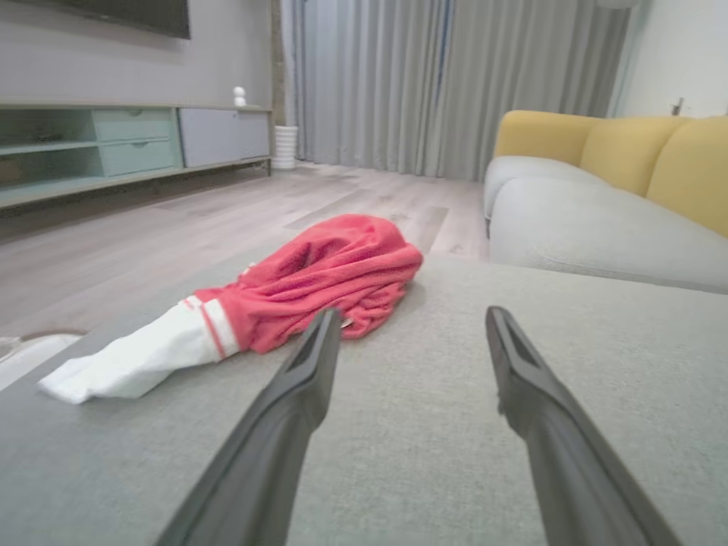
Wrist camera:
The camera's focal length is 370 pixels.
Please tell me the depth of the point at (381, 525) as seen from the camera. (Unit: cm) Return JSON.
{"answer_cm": 17.9}
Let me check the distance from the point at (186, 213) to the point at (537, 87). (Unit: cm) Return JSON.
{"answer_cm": 306.1}
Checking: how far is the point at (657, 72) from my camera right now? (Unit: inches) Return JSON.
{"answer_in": 84.9}
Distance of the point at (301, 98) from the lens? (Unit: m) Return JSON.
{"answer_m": 3.877}
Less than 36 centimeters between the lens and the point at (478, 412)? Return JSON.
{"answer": true}
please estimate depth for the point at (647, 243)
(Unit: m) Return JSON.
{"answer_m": 0.675}
